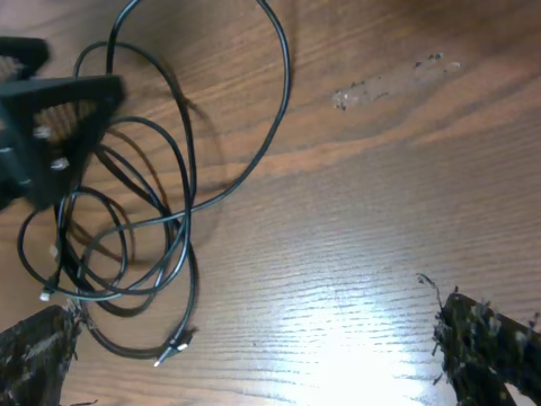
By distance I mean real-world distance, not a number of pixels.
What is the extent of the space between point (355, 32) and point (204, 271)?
0.725ft

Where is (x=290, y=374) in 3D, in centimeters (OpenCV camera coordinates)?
(1.6, 13.9, 29.7)

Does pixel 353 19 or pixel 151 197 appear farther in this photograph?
pixel 151 197

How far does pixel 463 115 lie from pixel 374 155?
2.31 inches

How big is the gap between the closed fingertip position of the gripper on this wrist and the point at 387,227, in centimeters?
18.9

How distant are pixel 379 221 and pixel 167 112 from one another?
0.198 metres

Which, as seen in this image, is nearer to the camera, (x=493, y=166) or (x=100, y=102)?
(x=100, y=102)

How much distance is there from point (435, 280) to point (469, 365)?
0.592ft

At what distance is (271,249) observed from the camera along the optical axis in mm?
293

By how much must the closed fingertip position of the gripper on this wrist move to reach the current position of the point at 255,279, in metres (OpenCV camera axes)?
(-0.006, 0.028, 0.205)

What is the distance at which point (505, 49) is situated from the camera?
0.229 metres

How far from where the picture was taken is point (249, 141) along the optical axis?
0.955ft

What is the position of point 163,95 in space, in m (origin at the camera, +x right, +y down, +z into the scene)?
(-0.094, -0.095, 0.315)

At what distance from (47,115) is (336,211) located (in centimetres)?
19.4

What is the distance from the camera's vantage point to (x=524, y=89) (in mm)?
228

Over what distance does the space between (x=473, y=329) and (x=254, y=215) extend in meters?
0.221

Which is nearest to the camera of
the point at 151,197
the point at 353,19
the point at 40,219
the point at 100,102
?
the point at 100,102

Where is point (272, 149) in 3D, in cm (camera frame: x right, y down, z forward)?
(0.1, -4.2, 28.5)

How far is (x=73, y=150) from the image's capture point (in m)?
0.200

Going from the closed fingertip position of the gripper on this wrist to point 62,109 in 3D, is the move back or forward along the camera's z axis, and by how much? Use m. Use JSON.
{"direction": "forward", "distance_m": 0.093}

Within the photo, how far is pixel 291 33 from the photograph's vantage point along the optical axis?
0.894 ft

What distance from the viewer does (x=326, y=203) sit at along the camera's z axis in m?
0.275

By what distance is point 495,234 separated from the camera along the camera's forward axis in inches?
9.44

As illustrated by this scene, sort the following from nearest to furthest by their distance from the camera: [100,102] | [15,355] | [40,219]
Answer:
[15,355]
[100,102]
[40,219]

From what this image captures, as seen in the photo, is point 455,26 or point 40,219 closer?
point 455,26

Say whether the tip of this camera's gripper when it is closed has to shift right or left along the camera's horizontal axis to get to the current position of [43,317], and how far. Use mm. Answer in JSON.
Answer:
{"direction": "left", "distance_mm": 46}

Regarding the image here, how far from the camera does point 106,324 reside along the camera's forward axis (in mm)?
362
